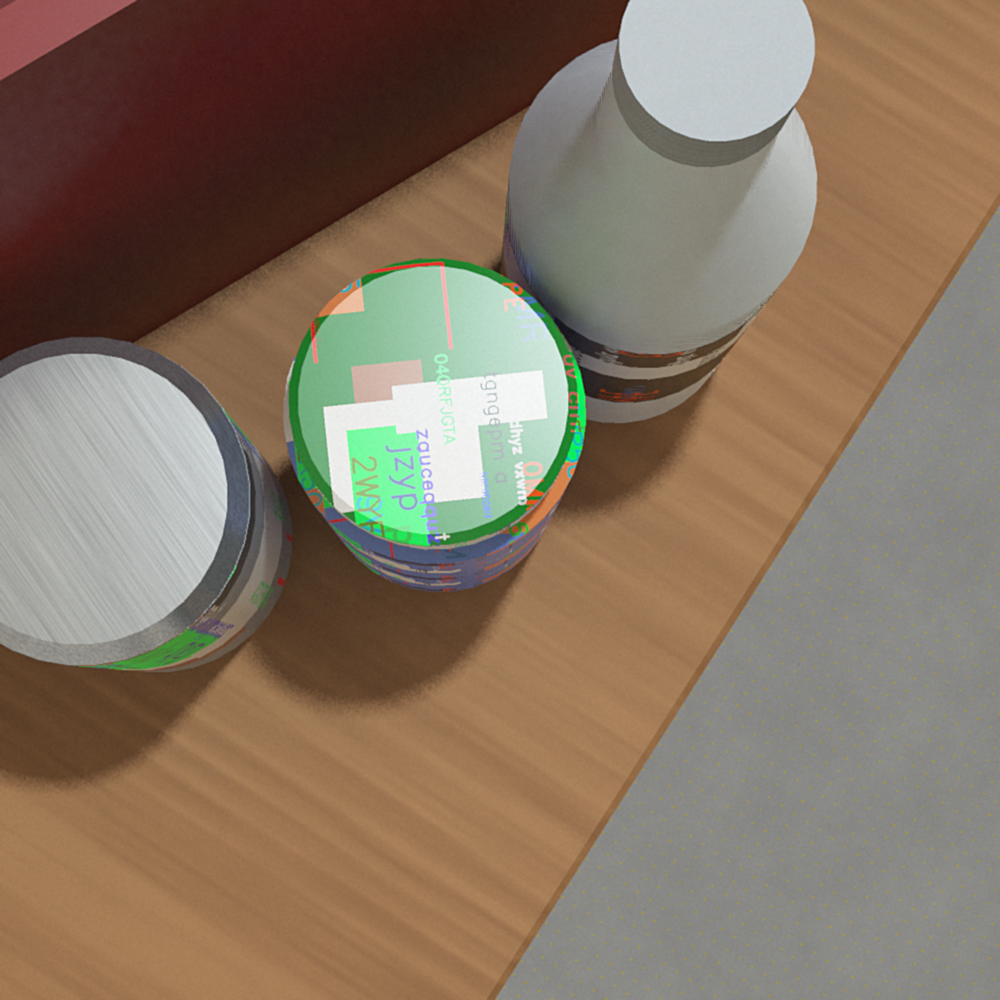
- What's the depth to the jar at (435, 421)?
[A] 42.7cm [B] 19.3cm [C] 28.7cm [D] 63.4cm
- [A] 42.7cm
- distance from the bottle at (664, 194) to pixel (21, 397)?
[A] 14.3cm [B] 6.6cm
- [A] 14.3cm
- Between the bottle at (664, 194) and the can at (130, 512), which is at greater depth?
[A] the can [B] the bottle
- [A] the can
